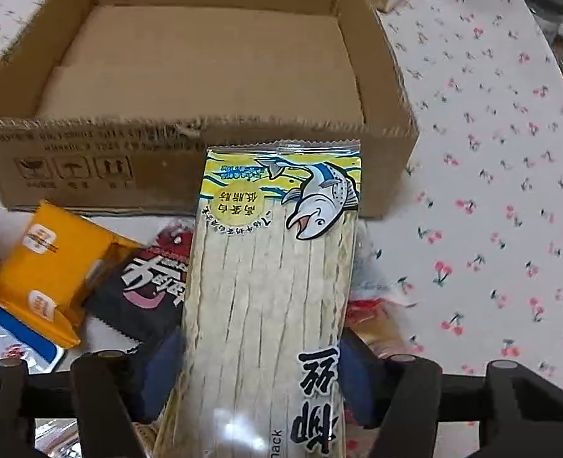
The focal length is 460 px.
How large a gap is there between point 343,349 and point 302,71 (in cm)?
28.4

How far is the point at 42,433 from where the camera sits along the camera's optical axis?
0.190 meters

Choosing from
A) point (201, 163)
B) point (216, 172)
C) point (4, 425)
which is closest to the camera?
point (4, 425)

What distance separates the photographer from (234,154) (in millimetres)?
180

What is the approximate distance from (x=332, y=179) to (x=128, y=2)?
1.142 feet

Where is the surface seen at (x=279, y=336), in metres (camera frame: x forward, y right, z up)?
(0.134, -0.001, -0.032)

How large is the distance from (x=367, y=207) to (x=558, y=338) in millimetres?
160

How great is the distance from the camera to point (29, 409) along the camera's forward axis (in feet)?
0.237

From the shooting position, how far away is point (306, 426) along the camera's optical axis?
124mm

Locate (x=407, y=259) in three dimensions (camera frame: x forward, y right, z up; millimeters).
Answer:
(285, 79, -19)

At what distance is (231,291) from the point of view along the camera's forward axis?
5.58 inches

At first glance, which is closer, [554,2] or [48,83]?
[48,83]

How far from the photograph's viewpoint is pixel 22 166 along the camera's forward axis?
0.231 m

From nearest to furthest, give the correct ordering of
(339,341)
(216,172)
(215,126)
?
(339,341), (216,172), (215,126)

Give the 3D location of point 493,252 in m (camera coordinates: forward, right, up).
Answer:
(0.297, 0.146, -0.016)

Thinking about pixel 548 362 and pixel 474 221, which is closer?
pixel 548 362

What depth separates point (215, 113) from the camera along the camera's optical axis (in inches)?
12.60

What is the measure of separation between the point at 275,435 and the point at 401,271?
0.178 meters

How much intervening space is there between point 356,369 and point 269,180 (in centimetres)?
7.8

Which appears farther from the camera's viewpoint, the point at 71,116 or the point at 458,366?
the point at 71,116

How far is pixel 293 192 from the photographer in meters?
0.160

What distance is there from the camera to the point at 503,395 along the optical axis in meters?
0.077

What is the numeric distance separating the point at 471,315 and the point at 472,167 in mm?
129
